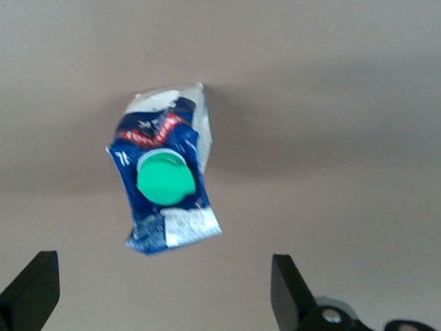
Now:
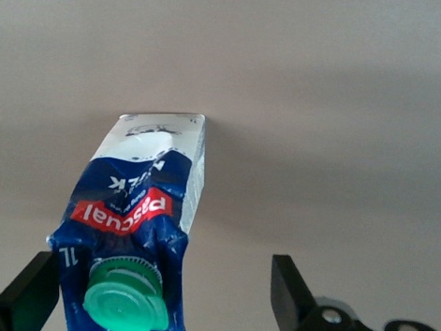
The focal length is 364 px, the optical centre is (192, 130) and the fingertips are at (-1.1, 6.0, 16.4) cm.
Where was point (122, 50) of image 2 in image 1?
[129, 42]
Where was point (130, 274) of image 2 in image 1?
[165, 159]
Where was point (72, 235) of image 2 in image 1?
[123, 146]
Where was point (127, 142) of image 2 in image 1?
[146, 101]
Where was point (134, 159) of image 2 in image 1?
[153, 110]
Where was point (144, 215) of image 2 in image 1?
[168, 129]
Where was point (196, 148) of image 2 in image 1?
[198, 98]
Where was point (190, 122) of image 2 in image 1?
[191, 85]
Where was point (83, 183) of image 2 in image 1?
[121, 125]
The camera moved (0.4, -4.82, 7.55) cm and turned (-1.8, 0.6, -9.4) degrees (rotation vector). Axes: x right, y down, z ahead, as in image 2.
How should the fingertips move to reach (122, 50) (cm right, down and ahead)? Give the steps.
Match in image 1: (129, 42)
Lens distortion: small
Without the rotation = (129, 42) rotated by (1.8, -0.6, 9.4) degrees = (141, 20)
Shift in y = 20 - 50 = -30 px
Pixels from centre = 20 - 130 = -110 px
Depth = (focal length * move down - pixels from centre * move ahead) / shift = (364 * (-4.82) - (-110) * 7.55) / (-30) = (-1754.48 - (-830.5)) / (-30) = -923.98 / (-30) = 30.8 cm
Right of the camera = (x - centre x) * depth / focal length = (122 - 192) * 30.8 / 364 = -5.9 cm
Down from the camera = (y - centre y) * depth / focal length = (50 - 130) * 30.8 / 364 = -6.8 cm
From the fingertips = (right, down, depth) - fingertips = (-5.9, -6.8, 30.8) - (-1.1, 6.0, 16.4) = (-4.8, -12.8, 14.4) cm
Would the fingertips close on that exact spot? no
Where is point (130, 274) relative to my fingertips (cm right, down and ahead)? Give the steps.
Match in image 1: (165, 159)
Lens distortion: small
Without the rotation = (165, 159) rotated by (1.8, -0.6, 9.4) degrees = (158, 142)
Shift in y = 142 - 274 = -132 px
Pixels from centre = 142 - 130 = 12 px
Depth = (focal length * move down - pixels from centre * move ahead) / shift = (364 * (-4.82) - 12 * 7.55) / (-132) = (-1754.48 - 90.6) / (-132) = -1845.08 / (-132) = 14.0 cm
Right of the camera = (x - centre x) * depth / focal length = (130 - 192) * 14.0 / 364 = -2.4 cm
Down from the camera = (y - centre y) * depth / focal length = (274 - 130) * 14.0 / 364 = 5.5 cm
From the fingertips = (right, down, depth) - fingertips = (-2.4, 5.5, 14.0) - (-1.1, 6.0, 16.4) = (-1.3, -0.5, -2.4) cm
Would the fingertips close on that exact spot? yes
